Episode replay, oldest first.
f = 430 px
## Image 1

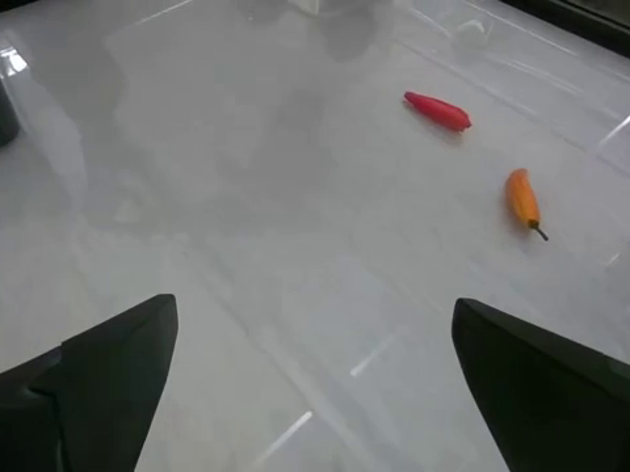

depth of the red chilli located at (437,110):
33.6 cm
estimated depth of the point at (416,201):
29.8 cm
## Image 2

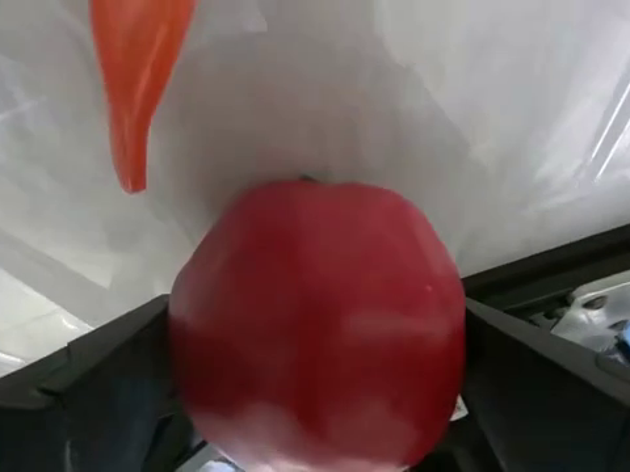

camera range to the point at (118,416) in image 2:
7.0 cm
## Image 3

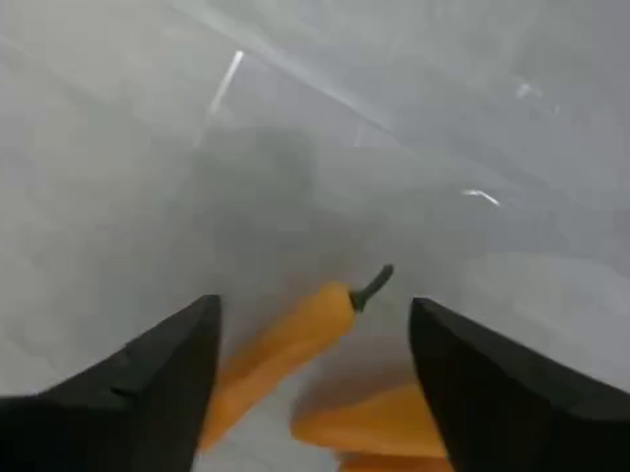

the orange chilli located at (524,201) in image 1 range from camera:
28.8 cm
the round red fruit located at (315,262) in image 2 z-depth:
8.0 cm
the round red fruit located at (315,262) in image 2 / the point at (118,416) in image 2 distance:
4.3 cm
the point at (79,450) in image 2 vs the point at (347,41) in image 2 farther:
the point at (347,41) in image 2
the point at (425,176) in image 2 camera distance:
12.7 cm
